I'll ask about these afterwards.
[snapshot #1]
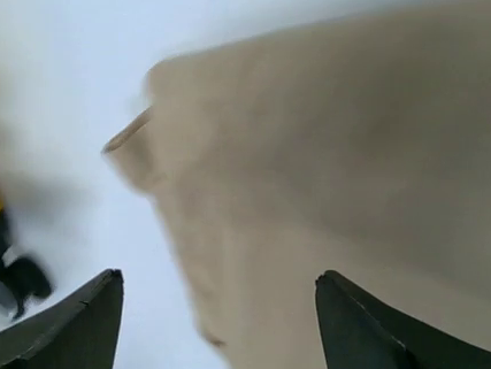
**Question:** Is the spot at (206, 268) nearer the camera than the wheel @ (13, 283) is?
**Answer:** yes

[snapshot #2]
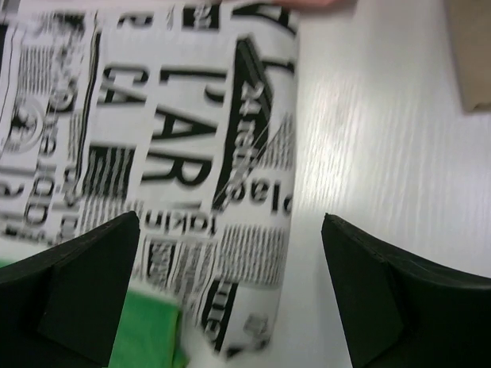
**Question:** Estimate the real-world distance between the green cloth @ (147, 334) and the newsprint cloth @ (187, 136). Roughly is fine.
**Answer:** 14 cm

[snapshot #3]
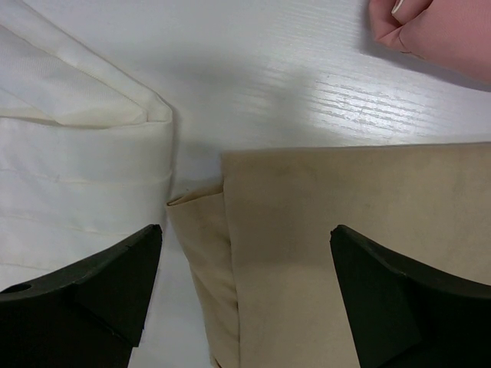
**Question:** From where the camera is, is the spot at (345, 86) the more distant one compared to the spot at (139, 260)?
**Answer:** yes

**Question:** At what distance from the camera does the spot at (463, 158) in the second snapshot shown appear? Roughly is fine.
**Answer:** 21 cm

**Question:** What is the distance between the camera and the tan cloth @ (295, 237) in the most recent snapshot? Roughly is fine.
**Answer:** 21 cm

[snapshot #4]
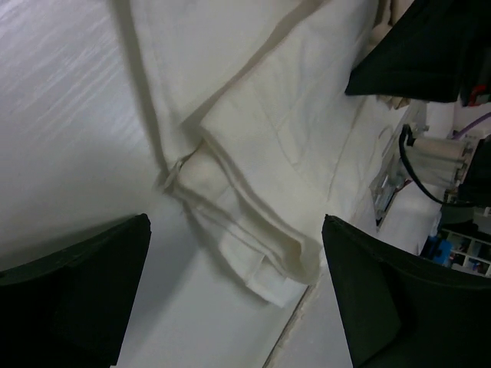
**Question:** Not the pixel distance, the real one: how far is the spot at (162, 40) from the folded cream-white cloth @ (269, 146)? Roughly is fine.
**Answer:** 7 cm

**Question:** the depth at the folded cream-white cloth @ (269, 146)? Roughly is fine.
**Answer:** 16 cm

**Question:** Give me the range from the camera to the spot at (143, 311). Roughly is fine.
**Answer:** 16 cm

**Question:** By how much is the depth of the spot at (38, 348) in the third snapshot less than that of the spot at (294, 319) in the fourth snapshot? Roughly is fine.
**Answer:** 25 cm

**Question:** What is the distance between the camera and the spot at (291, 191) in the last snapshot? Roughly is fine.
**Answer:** 19 cm

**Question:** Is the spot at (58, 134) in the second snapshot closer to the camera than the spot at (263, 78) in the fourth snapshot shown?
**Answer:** no

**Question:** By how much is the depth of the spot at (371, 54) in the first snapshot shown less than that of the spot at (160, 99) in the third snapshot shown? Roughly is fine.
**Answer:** 3 cm

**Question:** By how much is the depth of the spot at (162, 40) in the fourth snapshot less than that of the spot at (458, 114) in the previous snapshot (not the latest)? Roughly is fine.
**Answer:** 6 cm

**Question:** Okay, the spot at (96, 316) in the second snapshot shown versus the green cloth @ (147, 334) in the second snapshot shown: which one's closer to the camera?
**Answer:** the spot at (96, 316) in the second snapshot shown

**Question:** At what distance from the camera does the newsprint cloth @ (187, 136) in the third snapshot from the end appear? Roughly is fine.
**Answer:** 23 cm

